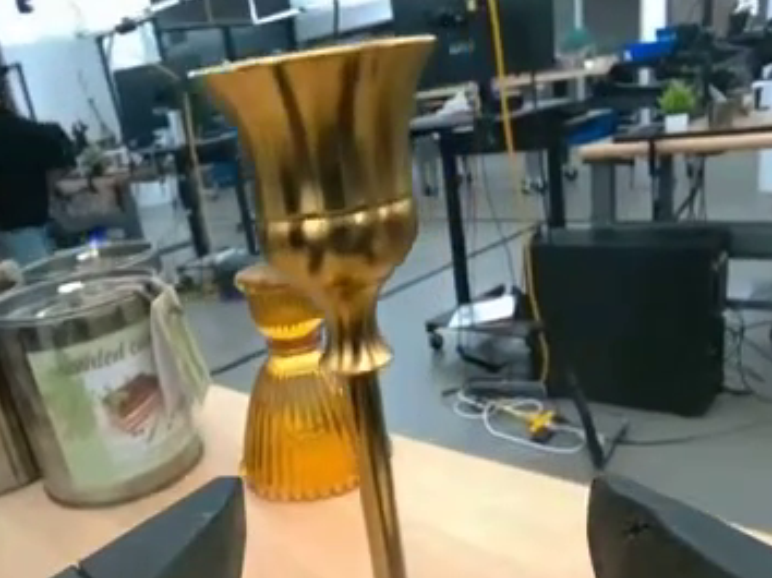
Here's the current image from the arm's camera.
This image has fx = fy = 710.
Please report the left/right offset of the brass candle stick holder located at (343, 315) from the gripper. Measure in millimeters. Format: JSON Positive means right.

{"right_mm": -12}

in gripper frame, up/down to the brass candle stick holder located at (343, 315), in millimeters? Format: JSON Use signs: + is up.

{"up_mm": 28}

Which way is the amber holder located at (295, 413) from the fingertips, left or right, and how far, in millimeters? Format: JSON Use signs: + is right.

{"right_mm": -36}

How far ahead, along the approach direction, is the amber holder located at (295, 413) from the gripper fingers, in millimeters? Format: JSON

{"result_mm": 182}

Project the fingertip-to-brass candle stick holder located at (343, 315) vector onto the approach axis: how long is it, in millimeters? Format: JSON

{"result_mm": 8}

